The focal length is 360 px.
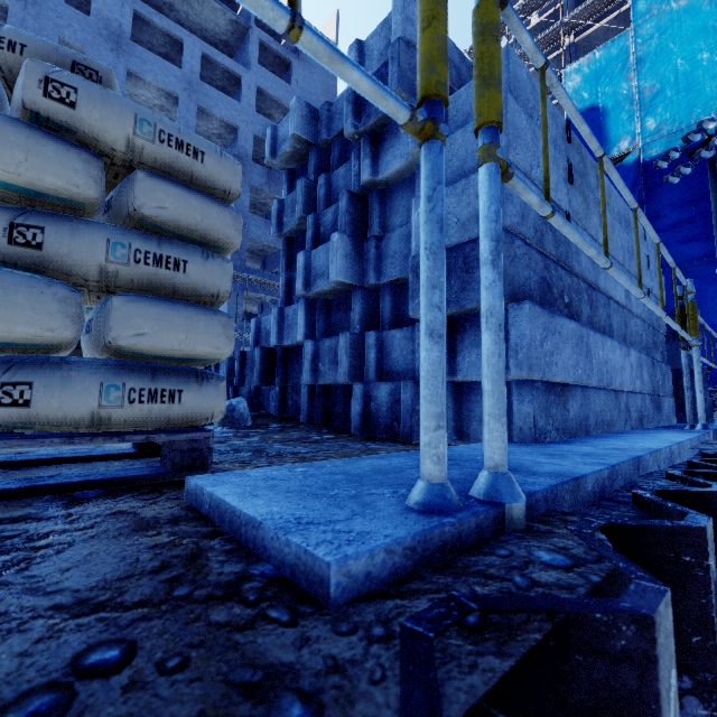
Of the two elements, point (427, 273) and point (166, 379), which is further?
point (166, 379)

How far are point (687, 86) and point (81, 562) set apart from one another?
31.6m

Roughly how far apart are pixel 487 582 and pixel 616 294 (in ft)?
11.0

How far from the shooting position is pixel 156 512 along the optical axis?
778 mm

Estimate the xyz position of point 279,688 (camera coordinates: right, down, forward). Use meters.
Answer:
(-0.07, 0.29, 0.31)

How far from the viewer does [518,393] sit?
1881mm

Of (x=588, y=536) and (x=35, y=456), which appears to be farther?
(x=35, y=456)

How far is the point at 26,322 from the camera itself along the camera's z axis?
86cm

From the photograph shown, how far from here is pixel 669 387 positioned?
13.9 ft

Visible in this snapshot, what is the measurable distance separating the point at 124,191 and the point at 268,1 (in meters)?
0.81

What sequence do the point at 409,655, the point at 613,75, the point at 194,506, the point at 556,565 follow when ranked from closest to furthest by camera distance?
the point at 409,655, the point at 556,565, the point at 194,506, the point at 613,75

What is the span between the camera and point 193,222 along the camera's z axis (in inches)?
46.3

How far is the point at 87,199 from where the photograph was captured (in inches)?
39.6

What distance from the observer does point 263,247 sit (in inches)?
1128

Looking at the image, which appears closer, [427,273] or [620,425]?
[427,273]

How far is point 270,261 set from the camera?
30.0 m

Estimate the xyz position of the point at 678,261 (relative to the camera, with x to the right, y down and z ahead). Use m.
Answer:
(17.73, -5.37, 19.88)

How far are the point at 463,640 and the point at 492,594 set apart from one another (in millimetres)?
108

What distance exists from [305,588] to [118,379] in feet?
2.73

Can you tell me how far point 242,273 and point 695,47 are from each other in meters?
29.3

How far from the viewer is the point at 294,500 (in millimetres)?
707

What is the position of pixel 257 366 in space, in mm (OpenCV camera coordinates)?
(-1006, 83, 3559)

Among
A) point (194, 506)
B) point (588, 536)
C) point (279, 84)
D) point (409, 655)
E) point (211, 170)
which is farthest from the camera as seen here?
point (279, 84)
